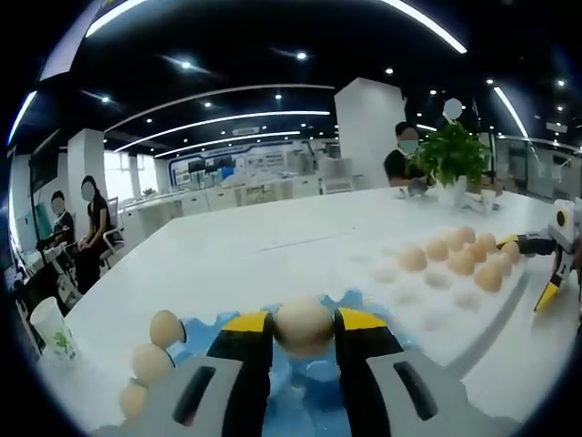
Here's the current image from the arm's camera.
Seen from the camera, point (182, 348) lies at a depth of 11.7 centimeters.
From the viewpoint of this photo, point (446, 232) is 29.9 centimeters away.
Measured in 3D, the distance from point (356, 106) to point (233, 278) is 356.6 centimeters.
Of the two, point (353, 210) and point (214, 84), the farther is point (214, 84).
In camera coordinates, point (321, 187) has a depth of 275.9 centimeters.
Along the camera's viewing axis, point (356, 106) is 290.4 centimeters out.
